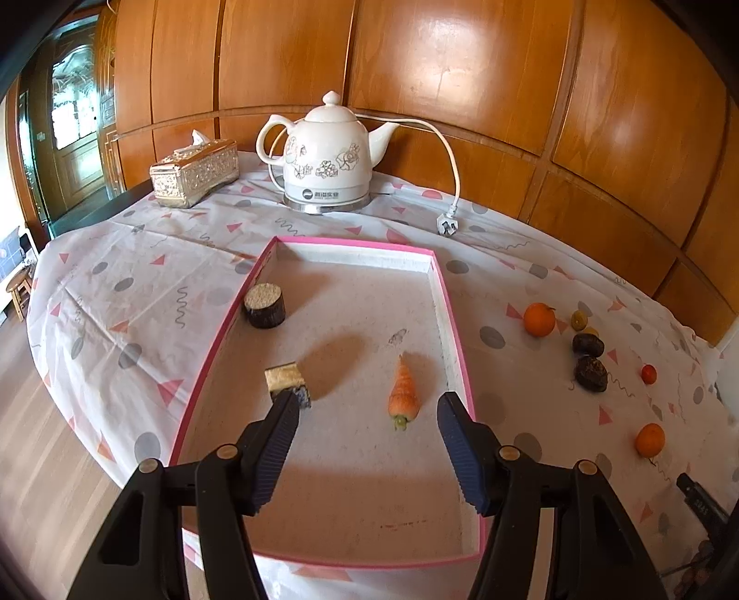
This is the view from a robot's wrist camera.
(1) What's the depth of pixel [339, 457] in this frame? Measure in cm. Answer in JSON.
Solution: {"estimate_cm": 17.3}
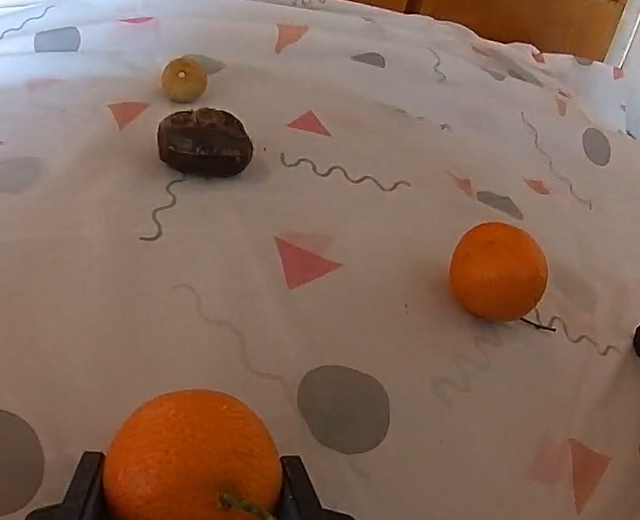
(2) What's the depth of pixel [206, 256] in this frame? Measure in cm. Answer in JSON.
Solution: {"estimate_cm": 18.0}
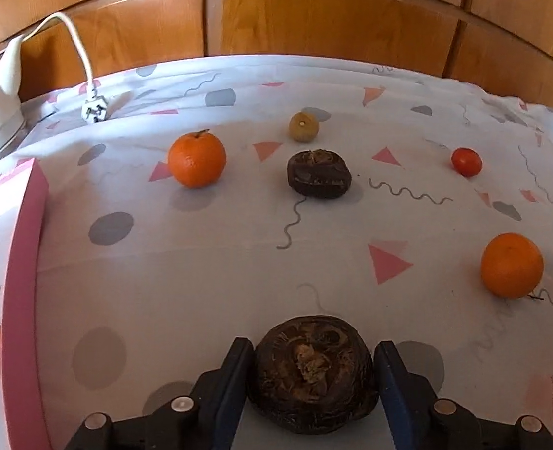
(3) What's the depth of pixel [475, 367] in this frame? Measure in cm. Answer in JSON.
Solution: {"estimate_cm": 11.1}
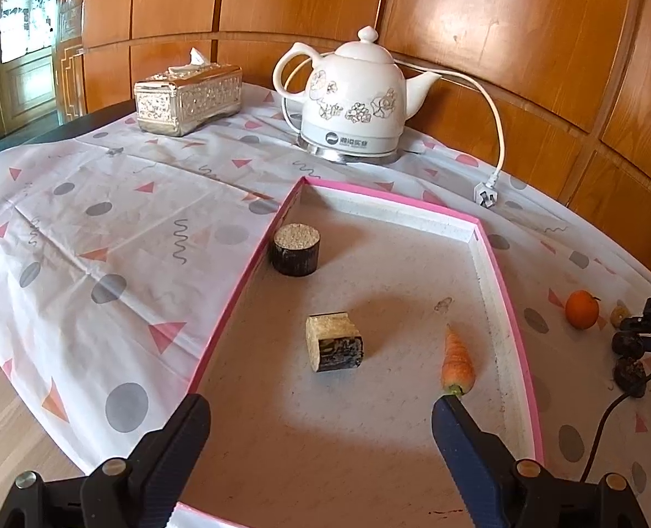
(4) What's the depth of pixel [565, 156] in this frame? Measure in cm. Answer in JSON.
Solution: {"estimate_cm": 42.4}
